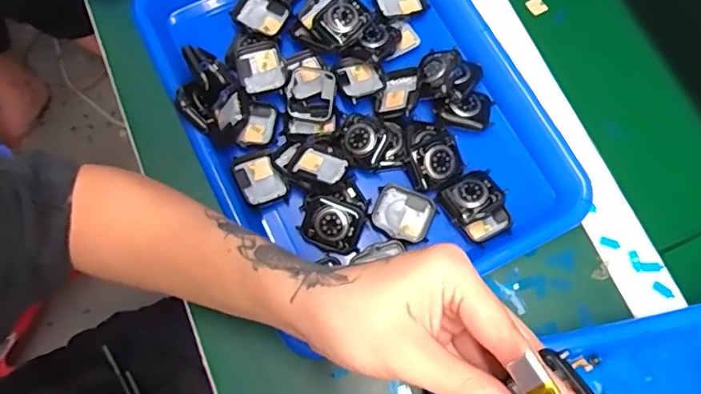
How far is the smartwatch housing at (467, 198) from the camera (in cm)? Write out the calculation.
Opposite edges: (446, 212), (491, 179)
Physical size ≈ 4.2 cm
Apparent size = √((491 − 446)² + (212 − 179)²) = 56 px
Focal length ≈ 510 px
Distance = focal length × physical size ÷ apparent size = 510 × 4.2 ÷ 56 = 38.2 cm
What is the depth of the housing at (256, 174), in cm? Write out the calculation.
Opposite edges: (247, 153), (270, 202)
Physical size ≈ 4.2 cm
Apparent size = √((270 − 247)² + (202 − 153)²) = 54 px
Distance = focal length × physical size ÷ apparent size = 510 × 4.2 ÷ 54 = 39.7 cm
